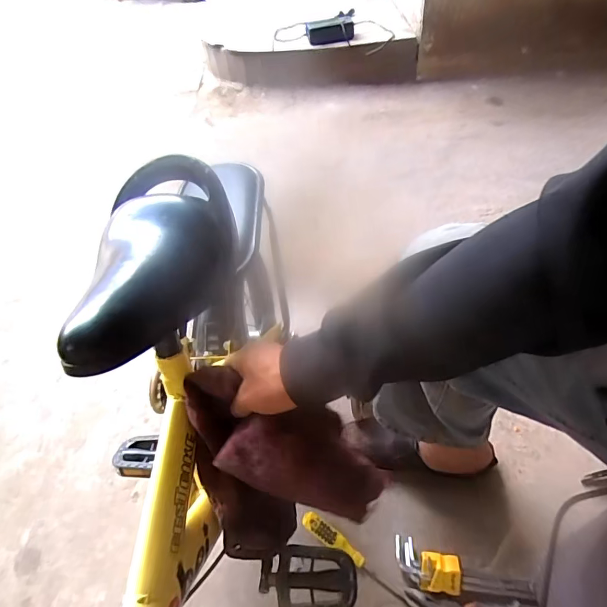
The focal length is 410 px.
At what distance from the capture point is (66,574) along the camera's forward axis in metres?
0.66

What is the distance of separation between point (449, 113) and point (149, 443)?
172.7cm

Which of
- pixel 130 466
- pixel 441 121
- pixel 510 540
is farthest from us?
pixel 441 121

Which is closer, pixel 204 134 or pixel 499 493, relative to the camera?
pixel 499 493

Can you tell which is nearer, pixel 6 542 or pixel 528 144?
pixel 6 542

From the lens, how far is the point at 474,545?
0.64 metres

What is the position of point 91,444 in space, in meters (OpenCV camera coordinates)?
(-0.404, 0.268, 0.803)

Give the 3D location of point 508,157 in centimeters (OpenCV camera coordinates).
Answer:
(71.7, -51.1, 142.9)

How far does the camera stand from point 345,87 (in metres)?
1.88

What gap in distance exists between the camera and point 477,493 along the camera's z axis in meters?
0.69

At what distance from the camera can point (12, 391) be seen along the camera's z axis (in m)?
0.91

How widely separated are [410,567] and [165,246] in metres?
0.58

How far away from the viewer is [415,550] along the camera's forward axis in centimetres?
63.8

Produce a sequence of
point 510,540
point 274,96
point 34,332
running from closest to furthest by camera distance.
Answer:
point 510,540 → point 34,332 → point 274,96

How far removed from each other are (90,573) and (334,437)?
0.52 metres

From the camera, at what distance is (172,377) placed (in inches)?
16.05

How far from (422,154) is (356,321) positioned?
137.3 cm

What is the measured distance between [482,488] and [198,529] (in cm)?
49.6

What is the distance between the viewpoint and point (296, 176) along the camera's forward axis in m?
1.42

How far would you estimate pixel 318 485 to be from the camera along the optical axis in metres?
0.39

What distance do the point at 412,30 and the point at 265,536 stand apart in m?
1.99

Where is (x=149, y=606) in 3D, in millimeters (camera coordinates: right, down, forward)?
(-117, 229, 320)

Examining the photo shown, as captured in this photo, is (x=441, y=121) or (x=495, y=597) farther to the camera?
(x=441, y=121)
